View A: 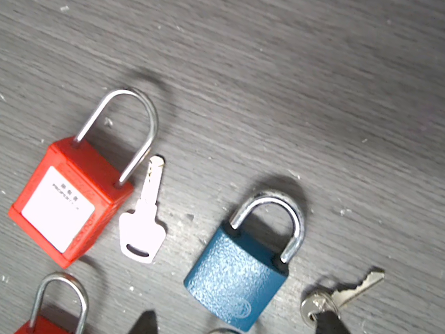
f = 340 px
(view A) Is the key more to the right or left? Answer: Left.
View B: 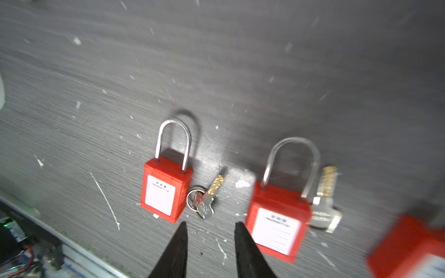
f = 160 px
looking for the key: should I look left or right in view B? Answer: Right.
